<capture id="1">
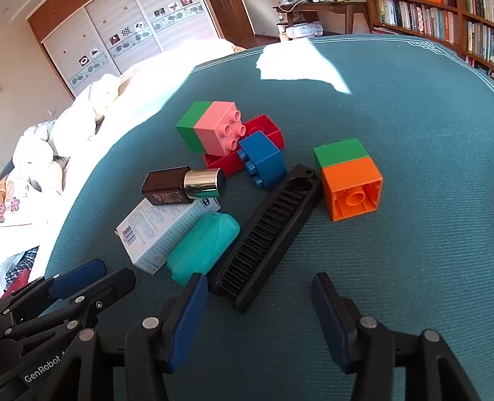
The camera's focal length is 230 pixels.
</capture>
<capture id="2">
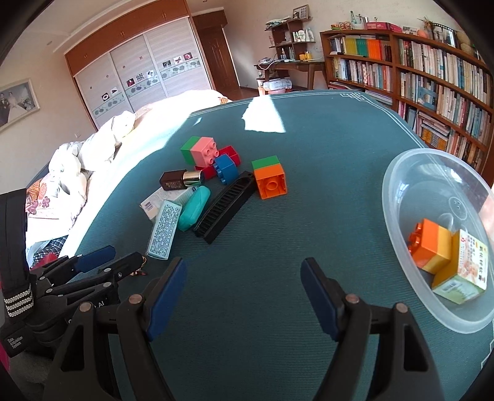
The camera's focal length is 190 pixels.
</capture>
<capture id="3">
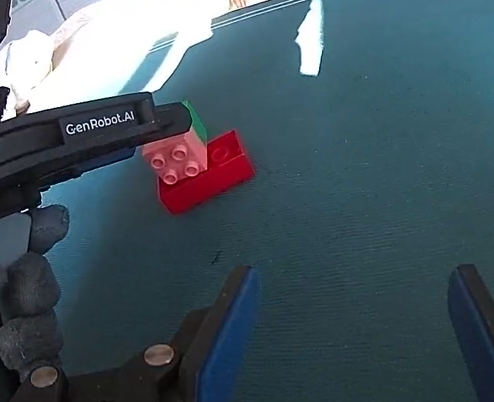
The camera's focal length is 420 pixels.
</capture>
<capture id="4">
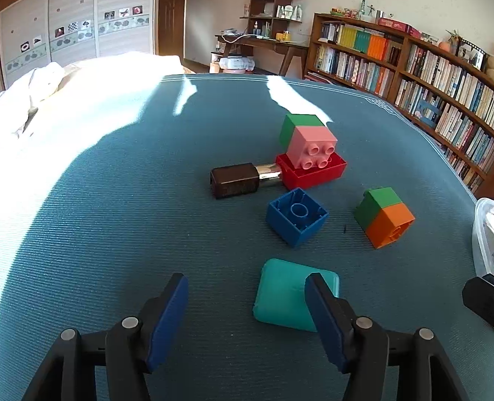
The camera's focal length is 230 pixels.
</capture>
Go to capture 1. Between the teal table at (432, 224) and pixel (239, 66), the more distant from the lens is pixel (239, 66).
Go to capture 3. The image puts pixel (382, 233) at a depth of 20.0 cm.
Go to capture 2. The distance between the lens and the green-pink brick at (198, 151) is 23.6 cm.
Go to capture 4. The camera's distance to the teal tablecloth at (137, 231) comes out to 15.3 cm.
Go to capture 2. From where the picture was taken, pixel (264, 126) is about 35.1 cm away.
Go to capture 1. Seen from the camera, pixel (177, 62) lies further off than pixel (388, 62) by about 52.4 cm.
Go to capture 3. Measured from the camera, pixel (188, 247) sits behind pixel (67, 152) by 11.1 cm.
